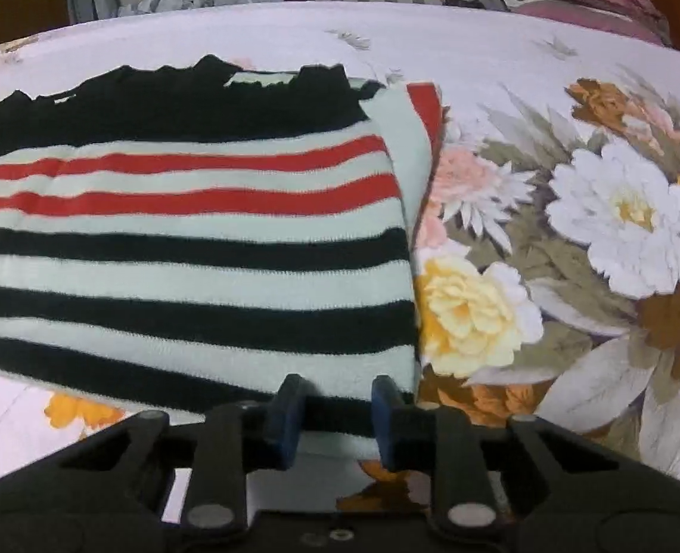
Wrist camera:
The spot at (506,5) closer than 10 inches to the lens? no
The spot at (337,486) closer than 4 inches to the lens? no
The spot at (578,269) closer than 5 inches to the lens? no
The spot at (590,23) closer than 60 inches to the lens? yes
